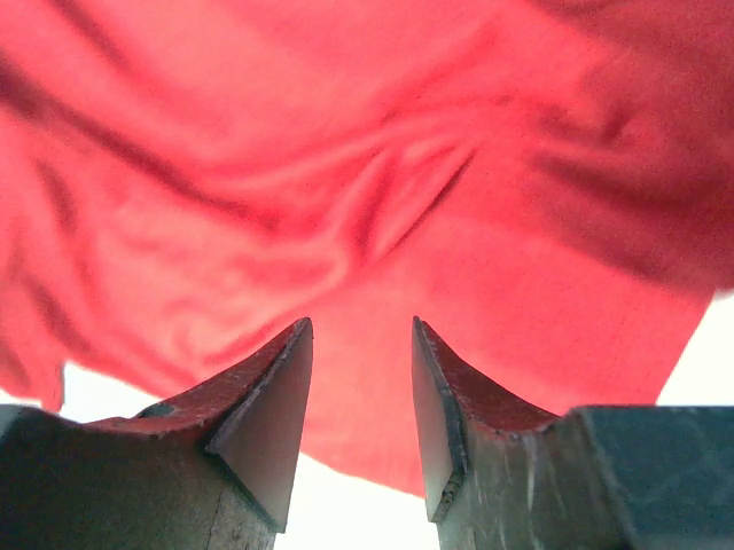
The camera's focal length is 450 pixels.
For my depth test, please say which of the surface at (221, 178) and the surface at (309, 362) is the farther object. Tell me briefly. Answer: The surface at (221, 178) is the more distant one.
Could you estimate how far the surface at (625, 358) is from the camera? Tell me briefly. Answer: Close to 0.199 m.
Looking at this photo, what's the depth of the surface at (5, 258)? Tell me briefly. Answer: That's 0.335 m.
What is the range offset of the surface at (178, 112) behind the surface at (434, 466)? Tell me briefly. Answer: About 0.127 m.
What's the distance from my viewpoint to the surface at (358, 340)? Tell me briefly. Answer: Close to 0.244 m.
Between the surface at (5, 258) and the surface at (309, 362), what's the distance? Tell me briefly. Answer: Best guess: 0.323 m.
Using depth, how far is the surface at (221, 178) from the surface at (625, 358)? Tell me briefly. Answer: 0.209 m or so.
